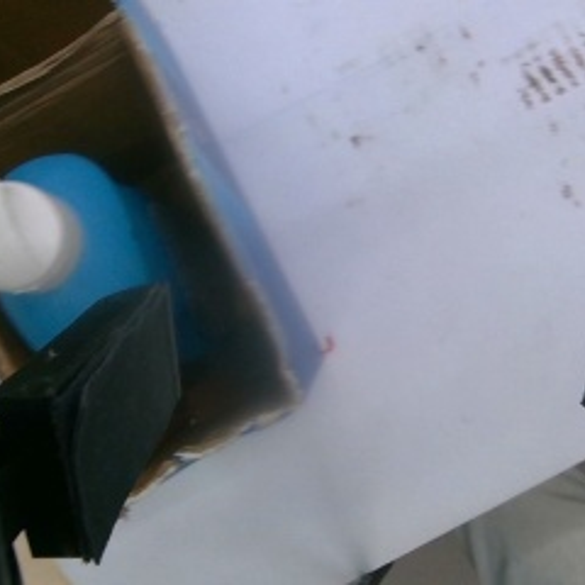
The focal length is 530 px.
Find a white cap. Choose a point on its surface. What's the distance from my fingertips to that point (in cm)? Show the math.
Where the fingertips would meet: pixel (380, 323), depth ≈ 11.2 cm
White cap: pixel (10, 232), depth ≈ 15.3 cm
Forward = object depth − fingertip depth = 15.3 − 11.2 = 4.1 cm
Right of the fingertips ≈ -10.4 cm
Down from the fingertips ≈ -2.4 cm
Straight-line distance = √(forward² + right² + down²) = √(4.1² + (-10.4)² + (-2.4)²) = 11.4 cm
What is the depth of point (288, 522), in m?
0.341
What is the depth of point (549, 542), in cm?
46.3
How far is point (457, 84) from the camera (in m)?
0.348
